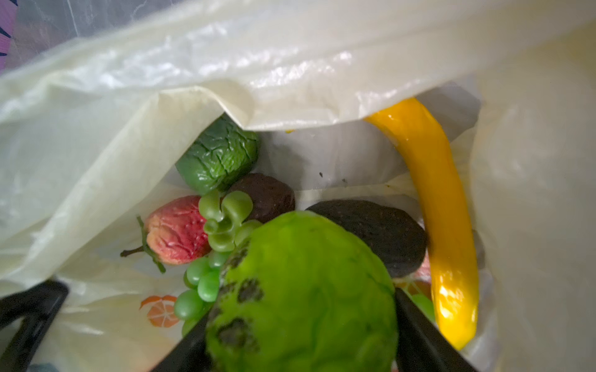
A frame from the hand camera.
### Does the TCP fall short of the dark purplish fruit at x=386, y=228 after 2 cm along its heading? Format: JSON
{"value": true}

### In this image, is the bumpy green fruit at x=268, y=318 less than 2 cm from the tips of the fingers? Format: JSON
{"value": false}

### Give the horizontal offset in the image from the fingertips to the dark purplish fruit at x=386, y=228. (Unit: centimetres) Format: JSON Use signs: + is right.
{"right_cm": 4.6}

